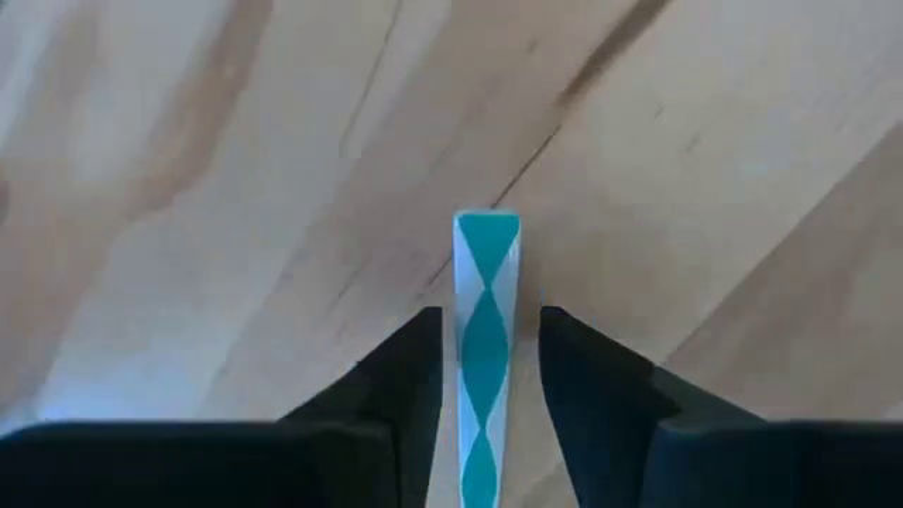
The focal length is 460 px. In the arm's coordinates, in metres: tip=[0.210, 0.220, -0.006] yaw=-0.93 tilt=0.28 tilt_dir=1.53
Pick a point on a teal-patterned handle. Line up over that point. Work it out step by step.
Teal-patterned handle: pixel (486, 339)
Spot straight below the gripper: (493, 332)
Gap right in the image ≈ -0.001 m
Gap up in the image ≈ -0.001 m
Image right, in the arm's axes = (cos(yaw), sin(yaw)) = (cos(-0.93), sin(-0.93)) = (0.598, -0.802)
Image up, in the arm's axes = (-sin(yaw), cos(yaw)) = (0.802, 0.598)
Move = gap right × image right + gap up × image up = -0.001 × (0.598, -0.802) + (-0.001) × (0.802, 0.598) = (-0.001, 0.000) m
Target = tip + move = (0.210, 0.220) + (-0.001, 0.000) = (0.209, 0.220) m
Length of the move = √((-0.001)² + 0.000²) = 0.001 m
Lined up before the move (within 0.02 m)? 0.001 < 0.02, so yes
